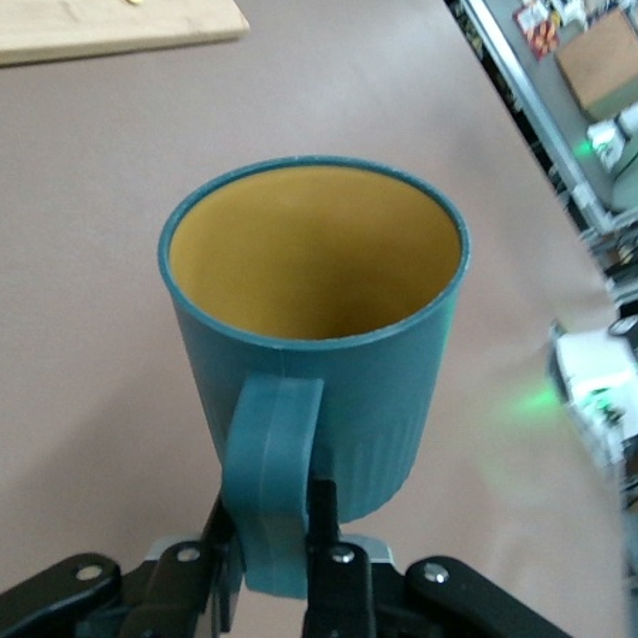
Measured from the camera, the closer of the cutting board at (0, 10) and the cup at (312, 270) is the cup.
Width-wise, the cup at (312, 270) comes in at 6.8 centimetres.
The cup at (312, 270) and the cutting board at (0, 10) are 32.9 centimetres apart.
